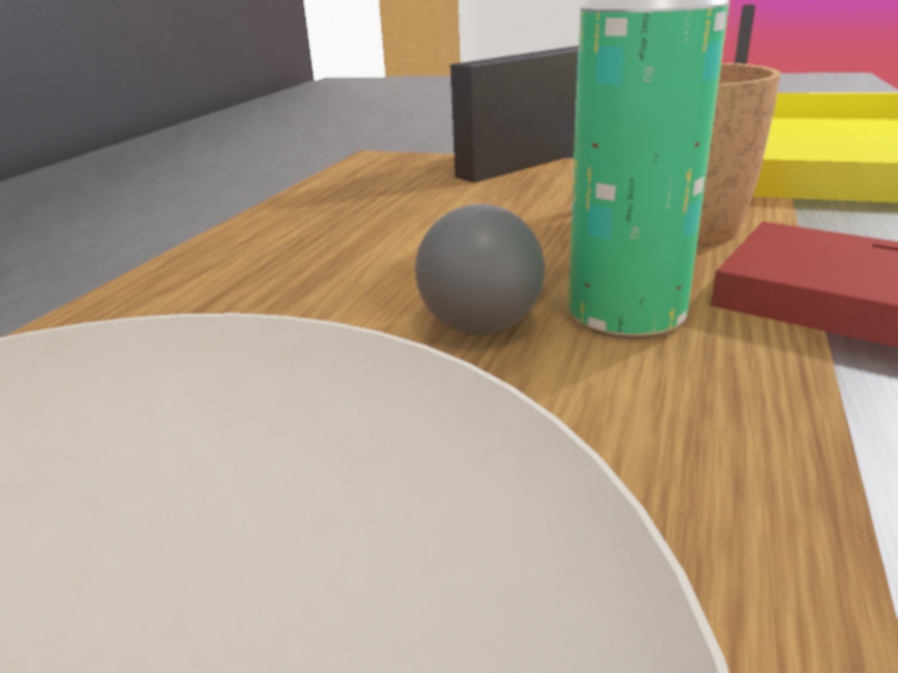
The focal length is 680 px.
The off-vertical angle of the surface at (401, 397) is 23 deg.
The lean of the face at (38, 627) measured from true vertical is 63 deg.
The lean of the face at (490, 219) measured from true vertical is 68 deg.
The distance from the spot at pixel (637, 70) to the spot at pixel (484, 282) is 9.5 cm.
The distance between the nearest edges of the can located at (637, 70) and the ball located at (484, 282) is 1.2 cm.
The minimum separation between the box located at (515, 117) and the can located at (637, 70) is 21.4 cm.
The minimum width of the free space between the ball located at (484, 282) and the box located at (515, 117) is 21.0 cm.
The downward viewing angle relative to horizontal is 28 deg.
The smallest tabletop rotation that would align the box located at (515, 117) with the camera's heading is 52 deg.
